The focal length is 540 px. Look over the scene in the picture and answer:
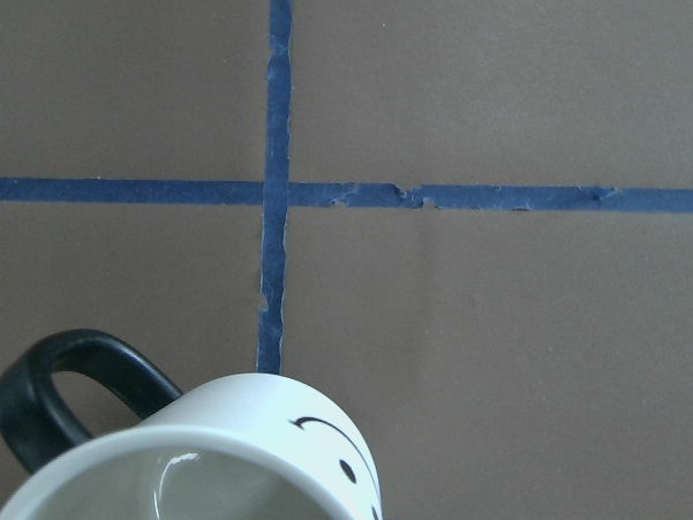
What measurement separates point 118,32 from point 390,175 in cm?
12.9

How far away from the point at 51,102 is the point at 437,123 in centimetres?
16.0

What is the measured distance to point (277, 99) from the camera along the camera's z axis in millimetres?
220

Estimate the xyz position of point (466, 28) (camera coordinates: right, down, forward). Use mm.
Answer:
(50, -96, 223)

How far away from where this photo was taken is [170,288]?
8.32 inches

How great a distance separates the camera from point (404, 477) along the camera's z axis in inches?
7.94

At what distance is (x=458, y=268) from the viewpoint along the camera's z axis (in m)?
0.211

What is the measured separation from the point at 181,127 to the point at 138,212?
39 mm

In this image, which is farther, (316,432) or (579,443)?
(579,443)

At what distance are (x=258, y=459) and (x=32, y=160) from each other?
0.565 ft

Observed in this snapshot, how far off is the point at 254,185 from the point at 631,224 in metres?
0.150

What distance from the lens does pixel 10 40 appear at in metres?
0.225

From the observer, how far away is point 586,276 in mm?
210

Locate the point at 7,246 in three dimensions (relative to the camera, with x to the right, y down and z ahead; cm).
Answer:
(-13.6, -0.6, 21.4)

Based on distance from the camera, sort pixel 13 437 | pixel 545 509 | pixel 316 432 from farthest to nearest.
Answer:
pixel 545 509
pixel 316 432
pixel 13 437

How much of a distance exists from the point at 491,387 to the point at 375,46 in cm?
14.5

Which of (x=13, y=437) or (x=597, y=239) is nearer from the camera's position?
(x=13, y=437)

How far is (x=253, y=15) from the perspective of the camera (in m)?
0.225

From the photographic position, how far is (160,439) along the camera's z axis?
112 mm

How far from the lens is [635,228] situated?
212mm

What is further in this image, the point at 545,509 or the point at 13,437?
the point at 545,509

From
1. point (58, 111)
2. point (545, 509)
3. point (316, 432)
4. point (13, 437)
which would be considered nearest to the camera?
point (13, 437)

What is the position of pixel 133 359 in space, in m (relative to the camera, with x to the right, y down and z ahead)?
(-0.074, 0.035, 0.186)
